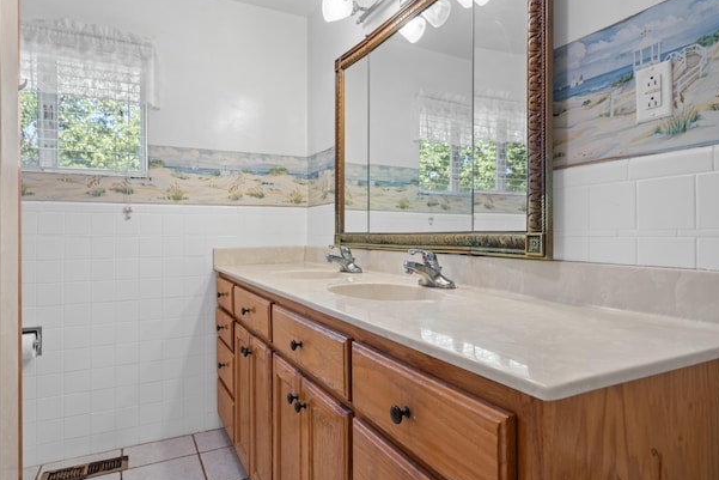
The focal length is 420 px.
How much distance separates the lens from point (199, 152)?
87.3 inches

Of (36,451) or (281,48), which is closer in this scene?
(36,451)

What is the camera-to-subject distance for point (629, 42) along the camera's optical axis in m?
0.92

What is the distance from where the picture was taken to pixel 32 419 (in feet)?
6.26

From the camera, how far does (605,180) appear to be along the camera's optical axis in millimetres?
976

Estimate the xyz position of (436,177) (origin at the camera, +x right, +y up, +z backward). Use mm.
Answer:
(277, 225, -1542)

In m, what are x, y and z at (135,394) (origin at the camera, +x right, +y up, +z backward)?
(-1.13, -0.78, -2.11)

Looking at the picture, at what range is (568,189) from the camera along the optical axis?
1.06 meters

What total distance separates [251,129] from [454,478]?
2.11 meters

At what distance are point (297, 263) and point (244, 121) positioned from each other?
2.76ft

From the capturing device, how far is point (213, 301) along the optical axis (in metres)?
2.26

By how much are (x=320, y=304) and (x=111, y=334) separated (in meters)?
1.56

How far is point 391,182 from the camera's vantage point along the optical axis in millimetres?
1801

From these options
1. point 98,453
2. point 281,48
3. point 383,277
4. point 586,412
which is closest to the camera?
point 586,412

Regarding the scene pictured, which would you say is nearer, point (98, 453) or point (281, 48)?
point (98, 453)

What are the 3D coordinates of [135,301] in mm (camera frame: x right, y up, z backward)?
(-1121, -306, -2100)

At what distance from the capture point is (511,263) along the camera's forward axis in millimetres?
1203

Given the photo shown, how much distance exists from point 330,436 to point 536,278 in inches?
25.8

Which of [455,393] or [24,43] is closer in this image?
[455,393]

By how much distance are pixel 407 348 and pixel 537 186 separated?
2.05ft

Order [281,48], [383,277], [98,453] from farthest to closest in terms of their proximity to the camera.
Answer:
[281,48], [98,453], [383,277]

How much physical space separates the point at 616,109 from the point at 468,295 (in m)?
0.58

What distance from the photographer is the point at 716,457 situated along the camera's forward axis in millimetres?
687
